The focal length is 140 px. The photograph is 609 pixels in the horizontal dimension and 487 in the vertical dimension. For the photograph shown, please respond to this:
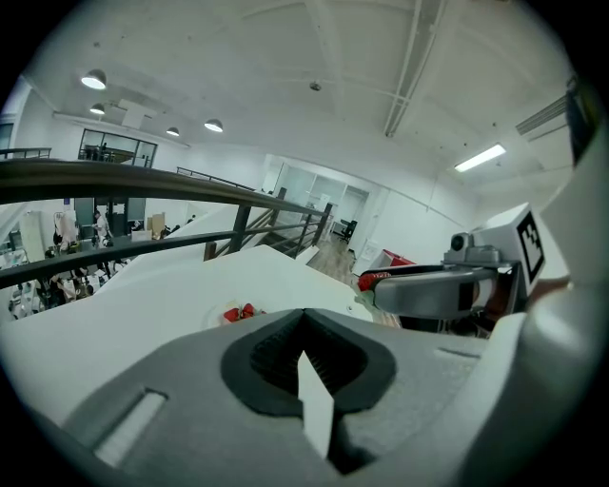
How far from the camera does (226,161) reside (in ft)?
14.06

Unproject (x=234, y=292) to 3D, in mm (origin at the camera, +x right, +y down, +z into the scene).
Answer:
(-191, 149, 363)

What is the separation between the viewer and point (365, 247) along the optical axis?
299.2 cm

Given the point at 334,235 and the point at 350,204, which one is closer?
the point at 350,204

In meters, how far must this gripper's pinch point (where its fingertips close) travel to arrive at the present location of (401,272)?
0.10

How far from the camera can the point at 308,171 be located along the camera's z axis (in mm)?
5249

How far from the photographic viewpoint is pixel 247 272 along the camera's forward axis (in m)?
0.48

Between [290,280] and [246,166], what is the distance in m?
4.69

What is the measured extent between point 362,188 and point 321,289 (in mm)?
5086

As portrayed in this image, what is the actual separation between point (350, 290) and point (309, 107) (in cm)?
459.7

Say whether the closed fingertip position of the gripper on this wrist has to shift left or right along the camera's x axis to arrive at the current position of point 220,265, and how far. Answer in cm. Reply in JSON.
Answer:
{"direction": "left", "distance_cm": 29.1}

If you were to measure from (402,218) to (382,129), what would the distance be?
2.31 m

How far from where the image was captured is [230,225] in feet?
8.27

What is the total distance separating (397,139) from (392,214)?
193.8 cm

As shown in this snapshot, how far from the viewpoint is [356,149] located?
3.11 metres

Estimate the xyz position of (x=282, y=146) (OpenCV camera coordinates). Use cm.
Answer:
(-59.3, -263.3, 359.9)

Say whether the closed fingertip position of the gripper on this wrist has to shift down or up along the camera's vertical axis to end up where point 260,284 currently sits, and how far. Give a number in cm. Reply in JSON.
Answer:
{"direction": "down", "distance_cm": 9.6}

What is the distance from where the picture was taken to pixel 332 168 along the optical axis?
3369 millimetres

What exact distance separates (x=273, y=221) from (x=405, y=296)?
4053mm

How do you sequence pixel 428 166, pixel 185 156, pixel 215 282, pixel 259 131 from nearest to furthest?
pixel 215 282
pixel 428 166
pixel 259 131
pixel 185 156

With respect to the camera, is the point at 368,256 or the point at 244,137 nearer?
the point at 368,256

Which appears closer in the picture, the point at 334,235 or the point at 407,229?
the point at 407,229

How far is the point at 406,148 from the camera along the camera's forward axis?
2733 millimetres

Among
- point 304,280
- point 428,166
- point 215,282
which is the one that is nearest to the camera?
point 215,282

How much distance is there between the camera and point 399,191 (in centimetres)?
295.5

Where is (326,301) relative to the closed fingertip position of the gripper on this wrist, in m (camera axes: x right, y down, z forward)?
(0.077, 0.173, 0.377)

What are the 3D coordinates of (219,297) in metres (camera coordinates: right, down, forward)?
(-0.216, 0.150, 0.324)
